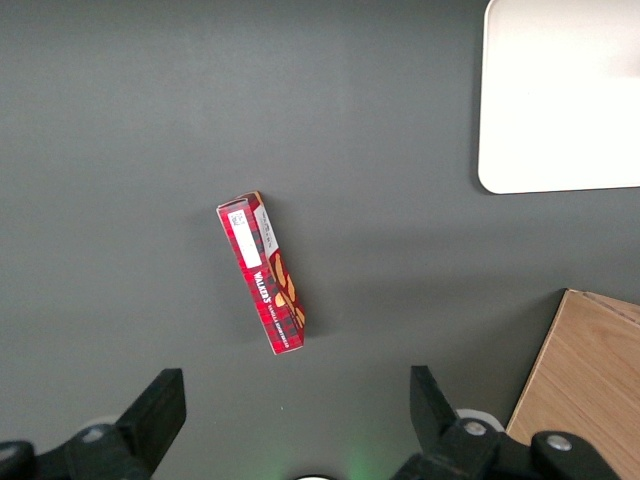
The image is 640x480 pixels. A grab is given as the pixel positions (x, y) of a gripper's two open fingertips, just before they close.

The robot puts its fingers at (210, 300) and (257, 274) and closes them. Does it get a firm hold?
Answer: No

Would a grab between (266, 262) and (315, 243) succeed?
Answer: No

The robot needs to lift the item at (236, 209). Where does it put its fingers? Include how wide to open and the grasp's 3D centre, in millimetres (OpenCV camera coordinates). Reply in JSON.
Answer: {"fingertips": [[240, 285], [285, 258]], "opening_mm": 74, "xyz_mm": [-82, 37, 532]}

